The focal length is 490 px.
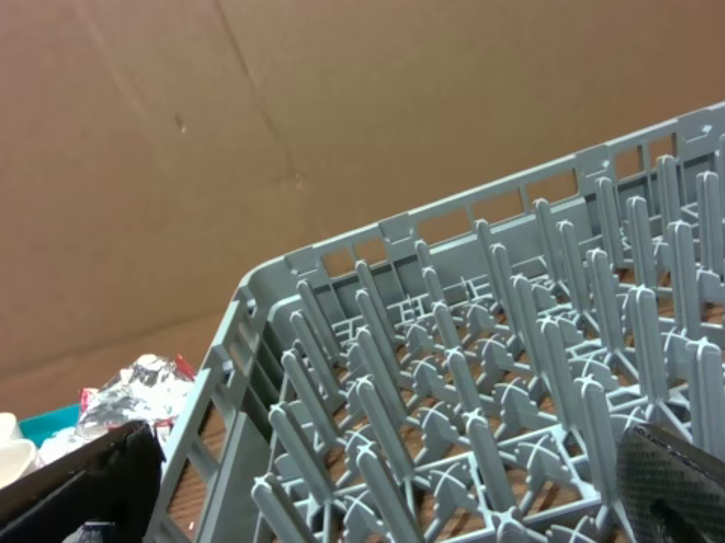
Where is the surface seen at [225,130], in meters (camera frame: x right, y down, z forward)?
(-0.158, -0.164, 0.578)

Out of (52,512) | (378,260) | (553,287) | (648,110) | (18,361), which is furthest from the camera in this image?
(18,361)

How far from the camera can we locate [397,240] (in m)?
0.452

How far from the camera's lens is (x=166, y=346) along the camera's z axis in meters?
0.712

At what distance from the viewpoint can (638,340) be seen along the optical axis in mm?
263

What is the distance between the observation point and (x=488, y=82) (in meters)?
0.533

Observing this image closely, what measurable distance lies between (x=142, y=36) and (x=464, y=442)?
530 millimetres

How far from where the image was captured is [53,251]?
2.175ft

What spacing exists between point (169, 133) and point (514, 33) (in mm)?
404

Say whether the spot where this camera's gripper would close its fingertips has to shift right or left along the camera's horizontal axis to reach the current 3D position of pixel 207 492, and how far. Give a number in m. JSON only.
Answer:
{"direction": "left", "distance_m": 0.092}

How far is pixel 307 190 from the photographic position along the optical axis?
601 mm

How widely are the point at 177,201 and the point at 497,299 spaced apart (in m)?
0.413

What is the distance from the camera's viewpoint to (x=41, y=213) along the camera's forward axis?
0.641 metres

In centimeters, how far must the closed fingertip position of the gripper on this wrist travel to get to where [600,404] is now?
15.6

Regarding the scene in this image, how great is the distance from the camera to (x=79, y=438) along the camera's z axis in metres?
0.454

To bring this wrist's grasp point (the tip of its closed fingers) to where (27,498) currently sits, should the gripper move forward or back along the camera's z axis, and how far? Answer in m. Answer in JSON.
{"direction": "back", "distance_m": 0.029}

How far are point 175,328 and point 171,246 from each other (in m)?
0.124

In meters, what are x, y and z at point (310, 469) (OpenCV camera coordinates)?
(-0.030, 0.117, 0.291)

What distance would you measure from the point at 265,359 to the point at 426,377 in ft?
0.477

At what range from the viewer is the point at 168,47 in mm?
545

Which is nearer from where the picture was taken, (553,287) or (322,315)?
(553,287)

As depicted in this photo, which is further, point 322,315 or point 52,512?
point 322,315

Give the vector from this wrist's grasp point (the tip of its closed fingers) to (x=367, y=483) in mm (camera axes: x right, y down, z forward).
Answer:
(-2, 62, 128)

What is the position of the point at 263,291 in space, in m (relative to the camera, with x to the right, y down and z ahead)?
(-0.091, 0.019, 0.460)

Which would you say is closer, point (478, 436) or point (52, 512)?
point (52, 512)

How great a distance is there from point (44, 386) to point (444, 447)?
0.701 metres

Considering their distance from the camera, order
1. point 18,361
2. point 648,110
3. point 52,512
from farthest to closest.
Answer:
point 18,361 → point 648,110 → point 52,512
